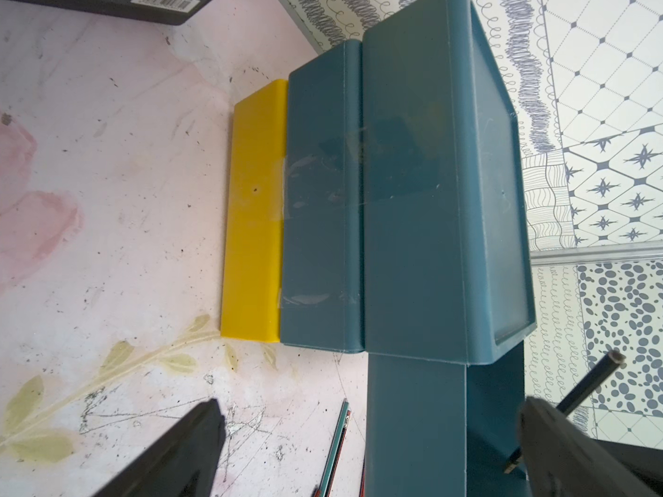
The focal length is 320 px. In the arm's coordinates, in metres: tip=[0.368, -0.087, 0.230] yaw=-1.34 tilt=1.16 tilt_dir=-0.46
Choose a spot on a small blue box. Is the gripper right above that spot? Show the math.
Small blue box: at (323, 174)
Where the gripper would land: (105, 382)
Offset right in the picture ≈ 0.056 m
Offset up in the picture ≈ 0.129 m
Picture right, in the arm's axes = (cos(yaw), sin(yaw)) = (cos(-1.34), sin(-1.34)) = (0.229, -0.973)
Picture up, in the arm's axes = (-sin(yaw), cos(yaw)) = (0.973, 0.229)
Move = offset right · picture right + offset up · picture up = 0.056 · (0.229, -0.973) + 0.129 · (0.973, 0.229) = (0.138, -0.025) m
Goal = tip + move = (0.368, -0.087) + (0.138, -0.025) = (0.506, -0.112) m
Distance to move = √(0.138² + (-0.025)²) = 0.140 m
Lined up (within 0.02 m)? 0.140 ≥ 0.02, so no
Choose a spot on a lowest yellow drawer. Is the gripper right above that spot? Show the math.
Lowest yellow drawer: at (251, 305)
Where the gripper would land: (105, 382)
Offset right in the picture ≈ 0.065 m
Offset up in the picture ≈ 0.050 m
Picture right, in the arm's axes = (cos(yaw), sin(yaw)) = (cos(-1.34), sin(-1.34)) = (0.229, -0.973)
Picture up, in the arm's axes = (-sin(yaw), cos(yaw)) = (0.973, 0.229)
Move = offset right · picture right + offset up · picture up = 0.065 · (0.229, -0.973) + 0.050 · (0.973, 0.229) = (0.064, -0.052) m
Goal = tip + move = (0.368, -0.087) + (0.064, -0.052) = (0.432, -0.139) m
Distance to move = √(0.064² + (-0.052)²) = 0.082 m
Lined up (within 0.02 m)? 0.082 ≥ 0.02, so no
